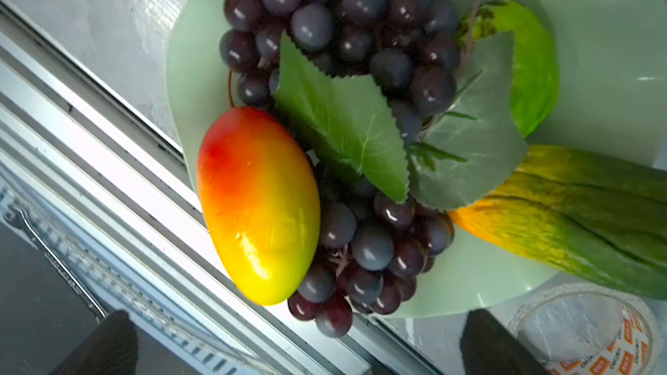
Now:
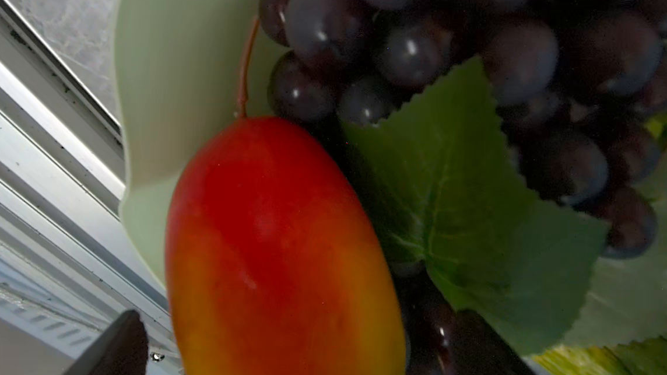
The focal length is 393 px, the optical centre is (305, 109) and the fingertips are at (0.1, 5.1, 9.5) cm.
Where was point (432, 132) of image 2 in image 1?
[292, 74]
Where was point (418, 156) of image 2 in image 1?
[297, 92]
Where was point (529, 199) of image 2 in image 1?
[328, 80]
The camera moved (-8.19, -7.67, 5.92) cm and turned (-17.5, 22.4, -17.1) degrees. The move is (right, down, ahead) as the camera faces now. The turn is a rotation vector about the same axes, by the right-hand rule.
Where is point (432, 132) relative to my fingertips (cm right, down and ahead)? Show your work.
Match in image 1: (292, 74)
Lens distortion: small
Without the rotation = (292, 74) rotated by (17.5, -22.4, 17.1) degrees = (154, -93)
Parallax in x = 154 - 432 = -278 px
Pixels from centre = 154 - 305 = -151 px
Depth = (focal length * move right - pixels from centre * move ahead) / parallax = (393 * (-8.19) - (-151) * 5.92) / (-278) = (-3218.67 - (-893.92)) / (-278) = -2324.75 / (-278) = 8.4 cm
Right of the camera = (x - centre x) * depth / focal length = (432 - 305) * 8.4 / 393 = 2.7 cm
Down from the camera = (y - centre y) * depth / focal length = (132 - 109) * 8.4 / 393 = 0.5 cm
Offset = (right, down, depth) - fingertips = (2.7, 0.5, 8.4) - (0.1, 5.1, 9.5) = (2.6, -4.6, -1.1) cm
Between the fingers? no
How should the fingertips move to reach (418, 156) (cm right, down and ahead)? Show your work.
Match in image 1: (297, 92)
Lens distortion: small
Without the rotation = (297, 92) rotated by (17.5, -22.4, 17.1) degrees = (155, -69)
Parallax in x = 155 - 418 = -263 px
Pixels from centre = 155 - 305 = -150 px
Depth = (focal length * move right - pixels from centre * move ahead) / parallax = (393 * (-8.19) - (-150) * 5.92) / (-263) = (-3218.67 - (-888)) / (-263) = -2330.67 / (-263) = 8.9 cm
Right of the camera = (x - centre x) * depth / focal length = (418 - 305) * 8.9 / 393 = 2.6 cm
Down from the camera = (y - centre y) * depth / focal length = (156 - 109) * 8.9 / 393 = 1.1 cm
Offset = (right, down, depth) - fingertips = (2.6, 1.1, 8.9) - (0.1, 5.1, 9.5) = (2.5, -4.0, -0.6) cm
Between the fingers? no
